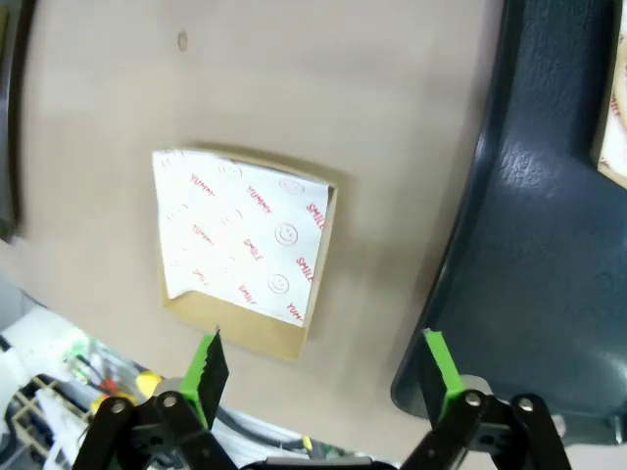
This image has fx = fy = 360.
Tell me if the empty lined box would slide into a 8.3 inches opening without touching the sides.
Yes
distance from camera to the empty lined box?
The picture puts the empty lined box at a depth of 11.1 inches.
